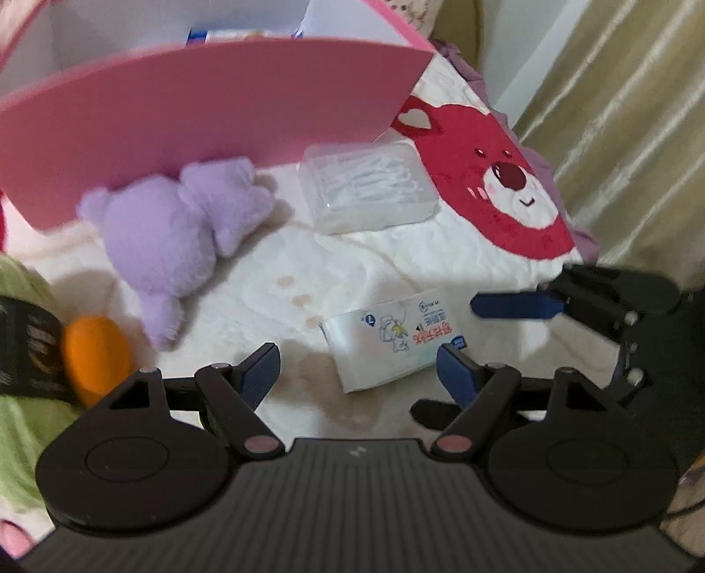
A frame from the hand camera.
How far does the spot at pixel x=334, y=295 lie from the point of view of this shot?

I'd estimate 193 millimeters.

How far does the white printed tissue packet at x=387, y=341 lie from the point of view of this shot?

I'd estimate 172 millimeters.

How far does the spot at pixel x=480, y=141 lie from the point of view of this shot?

I'd estimate 318 millimeters.

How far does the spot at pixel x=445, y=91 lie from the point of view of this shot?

I'd estimate 343 millimeters.

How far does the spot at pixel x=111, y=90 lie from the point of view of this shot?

I'd estimate 99 millimeters.

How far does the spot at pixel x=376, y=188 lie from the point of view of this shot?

I'd estimate 215 millimeters.

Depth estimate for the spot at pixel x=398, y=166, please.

Roughly 227 millimeters from the viewpoint.

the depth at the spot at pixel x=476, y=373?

Around 105 millimeters.

